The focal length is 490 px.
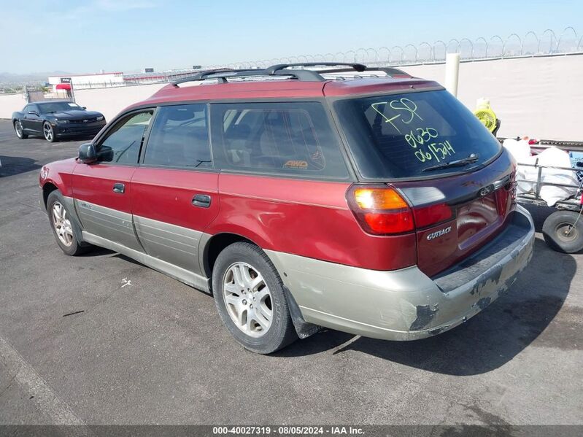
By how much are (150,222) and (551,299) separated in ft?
11.1

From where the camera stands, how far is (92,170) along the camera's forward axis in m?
4.86

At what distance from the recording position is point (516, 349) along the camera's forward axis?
3.40 metres

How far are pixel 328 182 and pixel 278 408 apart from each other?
4.49 ft

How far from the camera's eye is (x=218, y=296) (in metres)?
3.68

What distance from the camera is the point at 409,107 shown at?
3.20 meters

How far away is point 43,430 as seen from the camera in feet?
9.33

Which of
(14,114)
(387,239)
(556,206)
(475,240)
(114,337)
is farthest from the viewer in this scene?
(14,114)

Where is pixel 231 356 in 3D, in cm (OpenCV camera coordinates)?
(-43, 98, 352)

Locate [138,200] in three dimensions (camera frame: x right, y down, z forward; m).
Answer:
(-1.31, -0.16, 4.21)

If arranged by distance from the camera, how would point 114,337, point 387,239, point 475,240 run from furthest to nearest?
point 114,337 > point 475,240 > point 387,239

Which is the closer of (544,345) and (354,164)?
(354,164)

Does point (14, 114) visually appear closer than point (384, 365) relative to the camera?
No

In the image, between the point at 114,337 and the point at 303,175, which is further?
the point at 114,337

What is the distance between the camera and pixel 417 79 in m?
3.56

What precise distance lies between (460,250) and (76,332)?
3.01 m

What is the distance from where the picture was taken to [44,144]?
17569 mm

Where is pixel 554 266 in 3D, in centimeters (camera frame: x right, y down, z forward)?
(251, 46, 472)

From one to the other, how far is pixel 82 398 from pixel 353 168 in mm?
2213

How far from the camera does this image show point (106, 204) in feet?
15.3

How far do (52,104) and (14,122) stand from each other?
2.56 metres

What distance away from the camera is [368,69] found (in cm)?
405

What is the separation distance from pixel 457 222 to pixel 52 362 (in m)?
2.96
